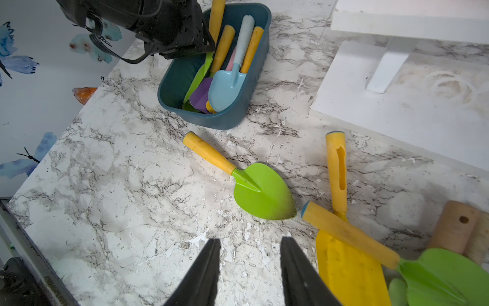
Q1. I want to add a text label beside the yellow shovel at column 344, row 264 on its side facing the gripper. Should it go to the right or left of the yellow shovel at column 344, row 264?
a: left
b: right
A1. a

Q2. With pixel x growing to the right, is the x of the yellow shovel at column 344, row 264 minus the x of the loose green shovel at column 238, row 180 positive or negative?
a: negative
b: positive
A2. b

